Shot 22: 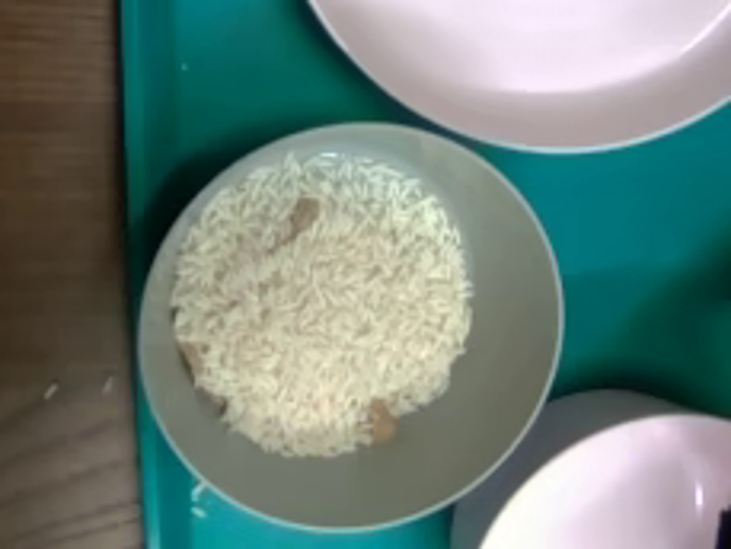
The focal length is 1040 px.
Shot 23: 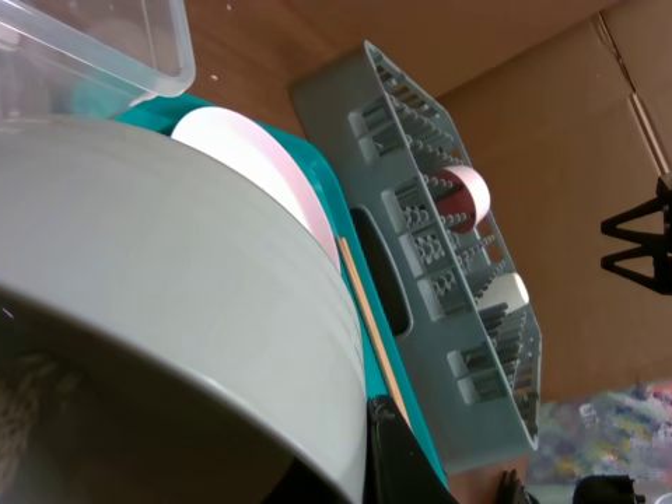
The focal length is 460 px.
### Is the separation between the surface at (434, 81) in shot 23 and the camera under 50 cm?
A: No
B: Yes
A

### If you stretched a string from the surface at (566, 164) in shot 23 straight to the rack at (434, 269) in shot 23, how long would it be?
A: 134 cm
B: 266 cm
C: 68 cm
C

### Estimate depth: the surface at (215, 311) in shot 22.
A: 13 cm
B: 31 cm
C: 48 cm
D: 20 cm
B

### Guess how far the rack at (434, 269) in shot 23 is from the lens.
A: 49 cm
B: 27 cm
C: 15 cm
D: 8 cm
A

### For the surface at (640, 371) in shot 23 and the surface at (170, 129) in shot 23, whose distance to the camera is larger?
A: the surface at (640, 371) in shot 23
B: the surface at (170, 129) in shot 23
A

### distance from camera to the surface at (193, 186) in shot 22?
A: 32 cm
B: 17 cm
A

